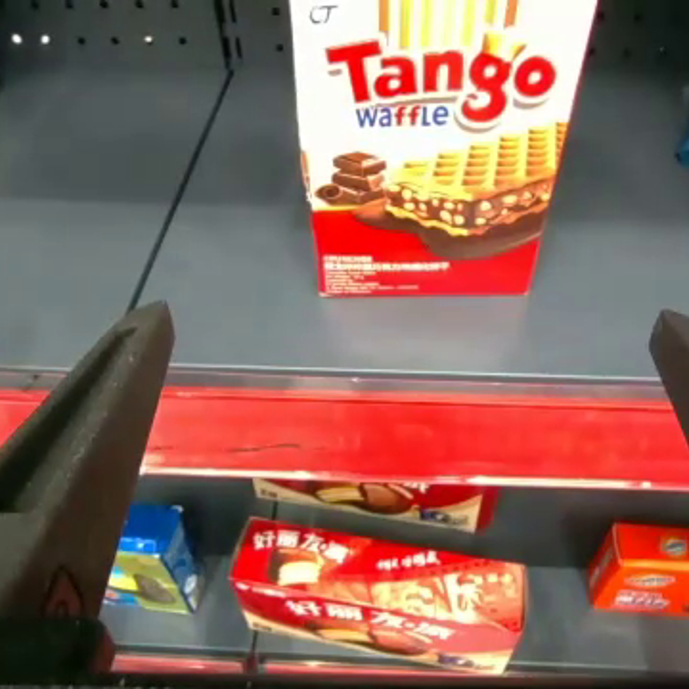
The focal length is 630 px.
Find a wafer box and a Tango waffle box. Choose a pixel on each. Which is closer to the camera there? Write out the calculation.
Wafer box: at (666, 573), depth ≈ 52.3 cm
Tango waffle box: at (437, 79), depth ≈ 21.7 cm
Compare the depths: 21.7 < 52.3
Answer: Tango waffle box
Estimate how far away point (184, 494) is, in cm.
65.5
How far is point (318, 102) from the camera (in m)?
0.22
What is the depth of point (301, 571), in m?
0.50
